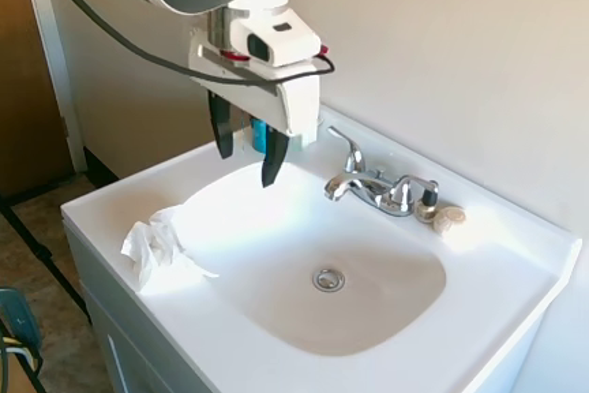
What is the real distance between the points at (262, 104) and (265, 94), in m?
0.014
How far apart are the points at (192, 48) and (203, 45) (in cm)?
2.2
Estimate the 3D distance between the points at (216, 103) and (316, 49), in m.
0.177
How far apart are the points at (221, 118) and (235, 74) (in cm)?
8.4
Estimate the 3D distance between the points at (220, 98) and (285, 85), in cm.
15.1
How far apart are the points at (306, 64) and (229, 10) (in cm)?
9.4
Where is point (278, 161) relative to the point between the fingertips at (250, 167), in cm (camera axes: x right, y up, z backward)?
4.0, 0.7, 4.8
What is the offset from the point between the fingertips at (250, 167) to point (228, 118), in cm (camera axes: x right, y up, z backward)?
-2.7, 6.3, 0.7
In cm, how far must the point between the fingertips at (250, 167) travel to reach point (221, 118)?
7.2
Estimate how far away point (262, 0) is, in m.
0.540
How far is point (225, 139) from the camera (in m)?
0.697
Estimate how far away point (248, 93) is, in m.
0.605
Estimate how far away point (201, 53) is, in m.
0.651
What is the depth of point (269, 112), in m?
0.589
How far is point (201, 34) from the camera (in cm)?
63.6
